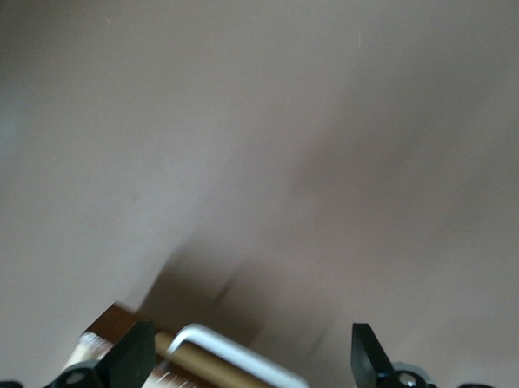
Input: Gripper-to-handle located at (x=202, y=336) alignment offset, please.
Output: Left: 6.8 centimetres, then down: 9.6 centimetres.
Input: How far does the arm still need to advance before the fingertips are even with the handle?
Output: 18.1 centimetres.
